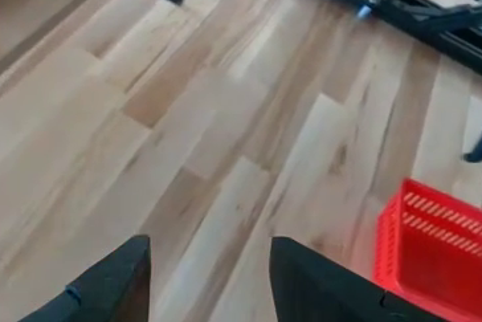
remaining stroke from the fingertips to the red basket near (462,264):
29.0 centimeters
lateral move to align with the red basket near (462,264):
right 28.3 centimeters
in-hand camera vertical offset from the tool axis to the red basket near (462,264):
down 17.4 centimeters
